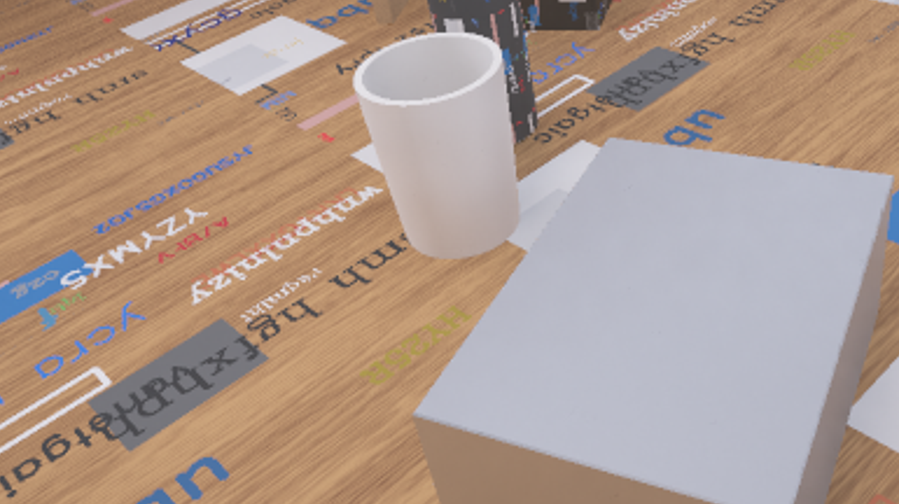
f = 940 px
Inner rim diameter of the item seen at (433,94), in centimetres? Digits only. 6.7
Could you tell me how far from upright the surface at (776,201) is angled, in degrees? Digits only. 90
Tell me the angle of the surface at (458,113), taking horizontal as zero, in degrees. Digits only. 88
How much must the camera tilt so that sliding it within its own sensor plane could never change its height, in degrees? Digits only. 53
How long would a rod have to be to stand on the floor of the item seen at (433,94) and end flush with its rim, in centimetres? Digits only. 9.6
